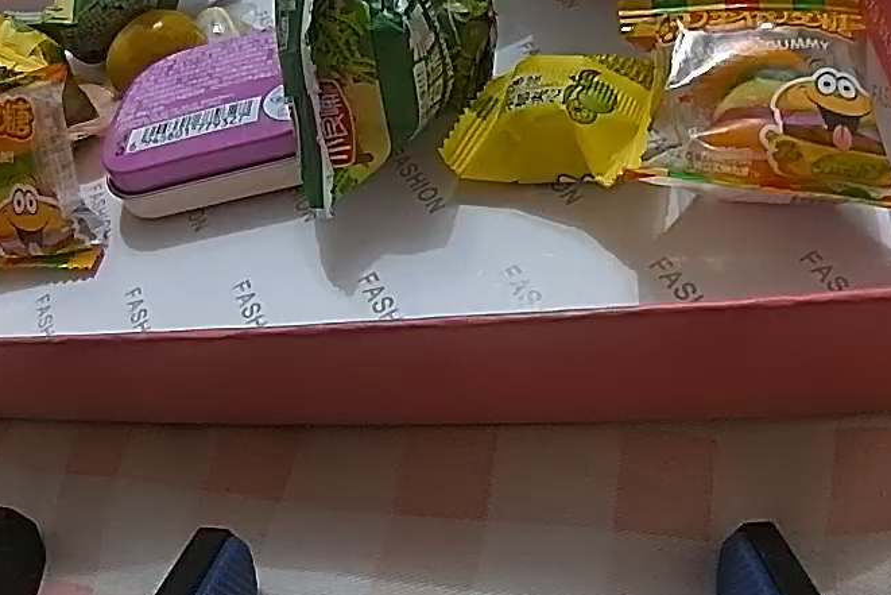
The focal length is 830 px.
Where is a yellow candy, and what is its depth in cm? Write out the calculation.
Position in the image: (550, 120)
Endpoints: (550, 184), (552, 53)
Size in the image = √((552 − 550)² + (184 − 53)²) = 131 px
Real size ≈ 2.4 cm
Distance from the camera = focal length × real size ÷ size in the image = 830 × 2.4 ÷ 131 = 15.2 cm
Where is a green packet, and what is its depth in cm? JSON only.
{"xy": [392, 39], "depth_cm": 14.2}
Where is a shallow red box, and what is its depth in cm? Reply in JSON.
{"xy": [352, 383], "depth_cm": 11.4}
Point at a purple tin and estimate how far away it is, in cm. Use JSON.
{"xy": [206, 120], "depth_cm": 16.2}
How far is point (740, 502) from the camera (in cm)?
11.3
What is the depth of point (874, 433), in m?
0.11
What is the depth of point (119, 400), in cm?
12.9
